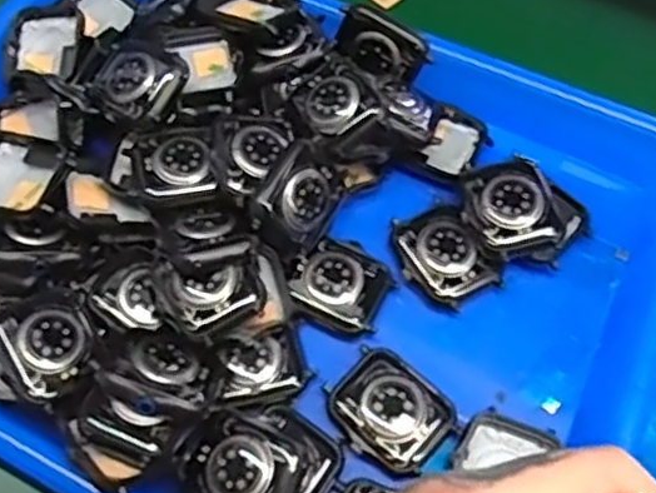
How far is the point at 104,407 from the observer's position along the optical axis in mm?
292

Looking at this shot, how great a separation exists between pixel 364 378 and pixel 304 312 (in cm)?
3.6

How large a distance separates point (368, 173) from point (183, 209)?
8.6 cm

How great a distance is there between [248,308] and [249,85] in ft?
0.360

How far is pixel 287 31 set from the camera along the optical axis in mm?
367

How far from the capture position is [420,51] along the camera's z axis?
0.374m

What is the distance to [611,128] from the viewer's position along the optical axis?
36.1cm

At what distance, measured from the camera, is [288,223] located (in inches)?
13.05

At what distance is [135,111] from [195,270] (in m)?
0.081

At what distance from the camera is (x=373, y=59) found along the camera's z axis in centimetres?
37.6

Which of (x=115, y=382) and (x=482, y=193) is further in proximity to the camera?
(x=482, y=193)

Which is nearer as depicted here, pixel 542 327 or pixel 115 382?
pixel 115 382

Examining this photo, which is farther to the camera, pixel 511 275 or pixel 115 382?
pixel 511 275

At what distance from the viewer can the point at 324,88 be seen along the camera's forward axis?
35.3cm

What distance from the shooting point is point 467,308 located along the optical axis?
1.126ft

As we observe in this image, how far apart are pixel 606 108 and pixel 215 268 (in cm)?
18.5

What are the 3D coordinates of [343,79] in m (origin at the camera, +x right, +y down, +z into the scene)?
(0.007, -0.073, 0.350)

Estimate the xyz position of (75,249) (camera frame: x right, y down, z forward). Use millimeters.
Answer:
(-104, 1, 330)

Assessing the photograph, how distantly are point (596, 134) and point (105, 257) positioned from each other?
0.220m

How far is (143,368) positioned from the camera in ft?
0.958

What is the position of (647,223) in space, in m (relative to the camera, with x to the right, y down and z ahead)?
(0.136, -0.011, 0.357)
